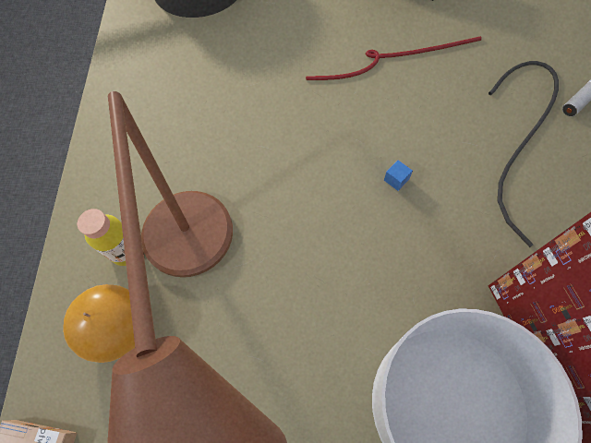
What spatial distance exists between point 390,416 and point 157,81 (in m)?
0.56

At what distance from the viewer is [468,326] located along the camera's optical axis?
0.46 meters

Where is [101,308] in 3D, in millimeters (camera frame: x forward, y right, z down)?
(447, -201, 90)

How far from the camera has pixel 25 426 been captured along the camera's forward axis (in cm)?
45.3

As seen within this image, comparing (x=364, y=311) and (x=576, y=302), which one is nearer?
(x=576, y=302)

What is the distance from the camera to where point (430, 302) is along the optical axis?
51.1cm

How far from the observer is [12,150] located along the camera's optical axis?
5.316 ft

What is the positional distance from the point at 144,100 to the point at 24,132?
51.08 inches

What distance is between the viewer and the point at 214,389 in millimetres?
252

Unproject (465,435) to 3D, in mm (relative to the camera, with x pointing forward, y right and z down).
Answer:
(450, 178, 223)

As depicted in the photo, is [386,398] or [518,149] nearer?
[386,398]

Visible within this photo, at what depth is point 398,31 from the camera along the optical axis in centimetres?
68.2

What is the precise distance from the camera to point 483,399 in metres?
0.46

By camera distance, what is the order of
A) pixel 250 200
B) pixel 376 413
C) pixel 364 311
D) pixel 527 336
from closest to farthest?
pixel 527 336
pixel 376 413
pixel 364 311
pixel 250 200

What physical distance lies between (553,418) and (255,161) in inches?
17.51

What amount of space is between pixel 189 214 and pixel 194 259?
0.203 ft

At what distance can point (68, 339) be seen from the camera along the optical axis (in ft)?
1.47
